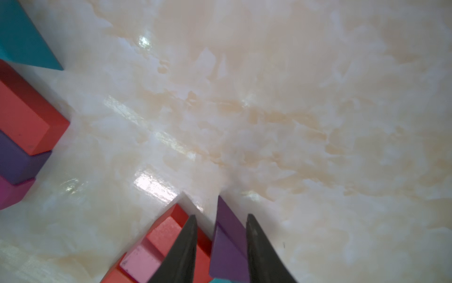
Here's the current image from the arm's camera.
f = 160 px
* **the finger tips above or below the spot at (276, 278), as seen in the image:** Above.
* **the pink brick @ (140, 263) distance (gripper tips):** 8.6 cm.
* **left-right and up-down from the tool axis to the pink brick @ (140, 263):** 6.6 cm left, 5.6 cm down.
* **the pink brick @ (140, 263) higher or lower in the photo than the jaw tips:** Lower.
